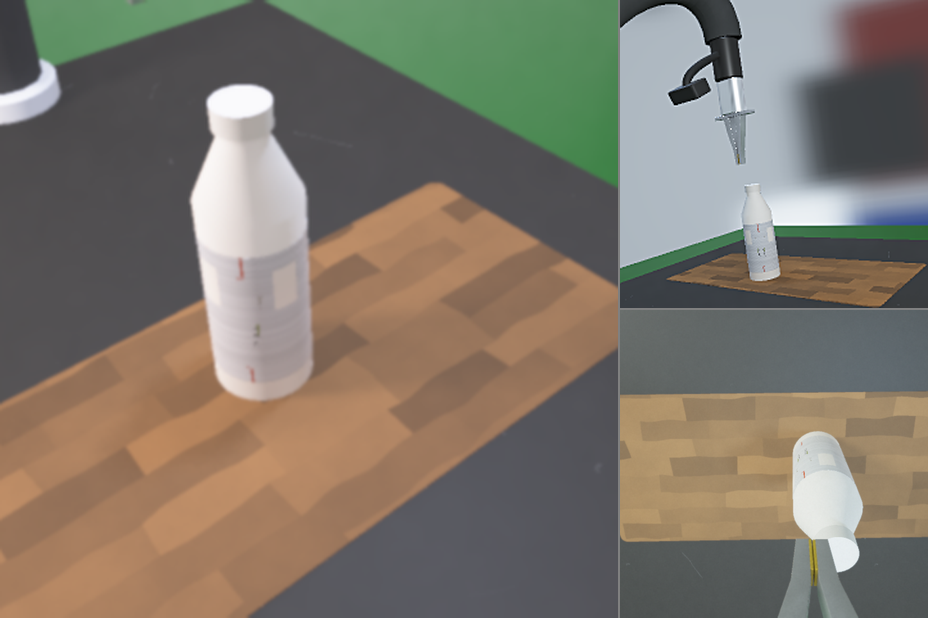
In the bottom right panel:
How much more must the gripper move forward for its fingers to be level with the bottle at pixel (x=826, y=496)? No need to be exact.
The axial distance from the jaws to the bottle at pixel (x=826, y=496) is 3 in.
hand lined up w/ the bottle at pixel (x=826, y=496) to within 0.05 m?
yes
